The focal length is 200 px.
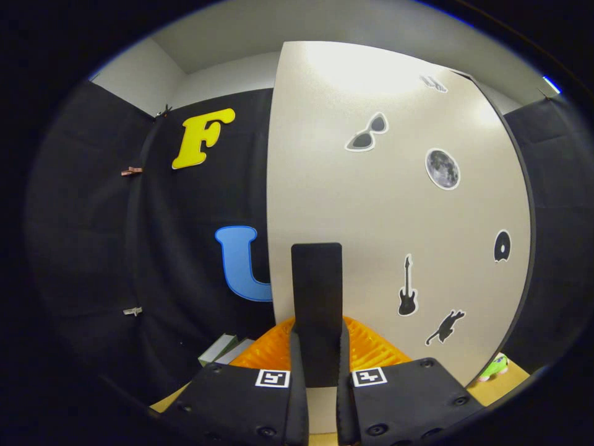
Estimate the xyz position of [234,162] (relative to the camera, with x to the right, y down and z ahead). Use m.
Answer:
(-0.223, -0.238, 0.646)

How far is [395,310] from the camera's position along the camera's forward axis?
0.434 ft

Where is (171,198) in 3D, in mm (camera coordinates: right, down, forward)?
(-497, -110, 666)

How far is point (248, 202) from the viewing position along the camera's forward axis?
0.63m

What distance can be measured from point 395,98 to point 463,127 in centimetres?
8.3

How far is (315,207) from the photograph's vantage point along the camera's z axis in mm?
140

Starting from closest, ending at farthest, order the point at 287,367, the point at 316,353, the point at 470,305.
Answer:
the point at 287,367, the point at 316,353, the point at 470,305

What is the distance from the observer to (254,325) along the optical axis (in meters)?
0.59

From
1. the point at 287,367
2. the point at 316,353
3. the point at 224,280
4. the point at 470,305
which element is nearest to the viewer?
the point at 287,367

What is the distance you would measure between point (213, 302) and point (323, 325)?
64.9cm

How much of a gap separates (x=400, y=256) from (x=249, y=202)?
0.55m

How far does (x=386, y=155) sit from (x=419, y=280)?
0.12 m

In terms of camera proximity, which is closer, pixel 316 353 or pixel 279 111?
pixel 316 353

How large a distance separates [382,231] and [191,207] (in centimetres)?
68.8

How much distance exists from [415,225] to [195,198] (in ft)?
2.31

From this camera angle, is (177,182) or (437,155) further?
(177,182)

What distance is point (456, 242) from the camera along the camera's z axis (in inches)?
5.09

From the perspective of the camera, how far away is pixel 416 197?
135 millimetres

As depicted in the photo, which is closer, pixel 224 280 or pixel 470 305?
pixel 470 305

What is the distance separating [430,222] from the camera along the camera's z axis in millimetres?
133

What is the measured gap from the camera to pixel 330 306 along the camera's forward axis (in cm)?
10.8

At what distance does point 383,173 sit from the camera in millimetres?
138

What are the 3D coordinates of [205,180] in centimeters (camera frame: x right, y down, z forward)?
(-33.3, -17.3, 65.4)
